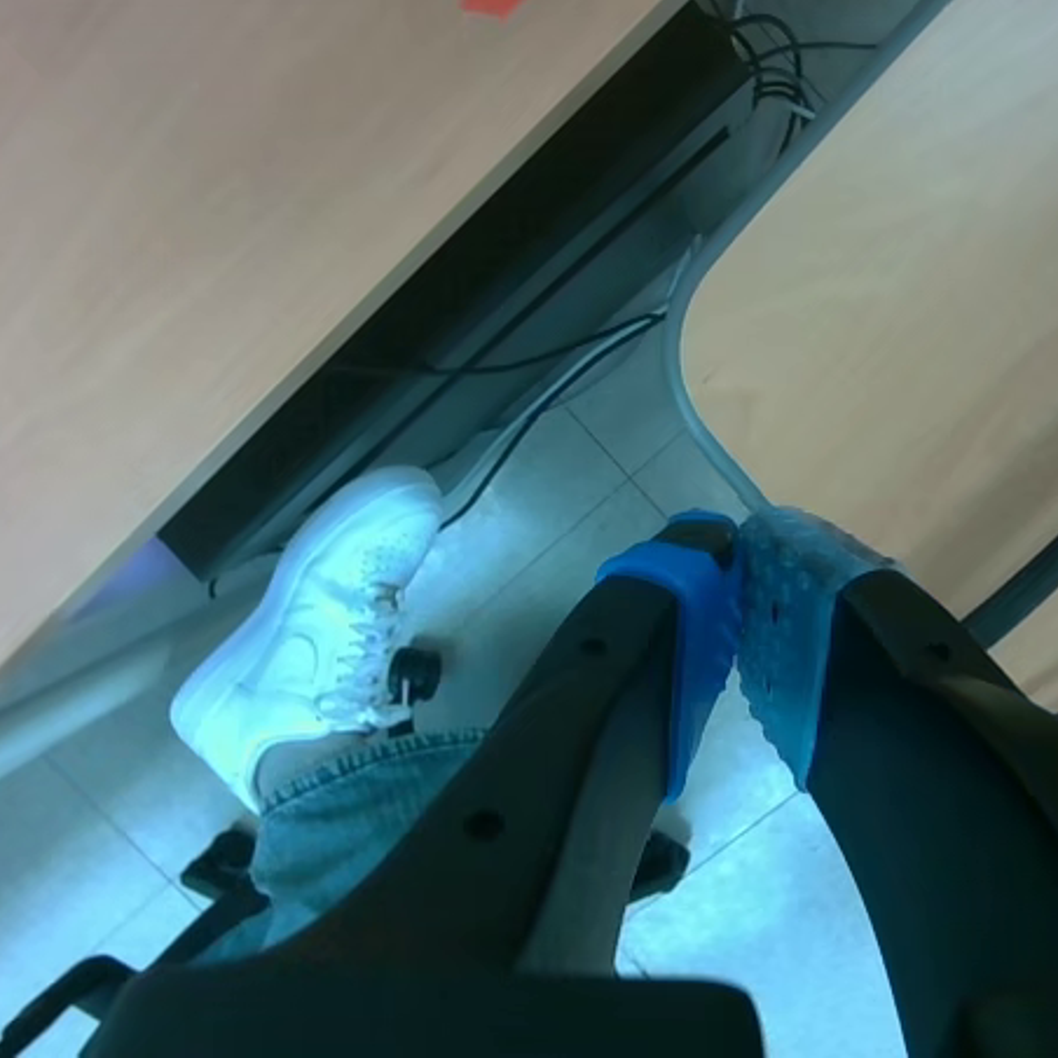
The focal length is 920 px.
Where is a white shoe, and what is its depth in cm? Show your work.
Pixel: (303, 670)
Edges: (231, 788), (439, 507)
Size in pixels = sqrt((439 - 231)^2 + (788 - 507)^2) = 350 px
Actual size ≈ 25.2 cm
Distance = focal length * actual size / size in pixels = 920 * 25.2 / 350 = 66.2 cm
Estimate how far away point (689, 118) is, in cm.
52.7
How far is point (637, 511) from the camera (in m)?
1.181
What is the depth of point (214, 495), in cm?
58.2
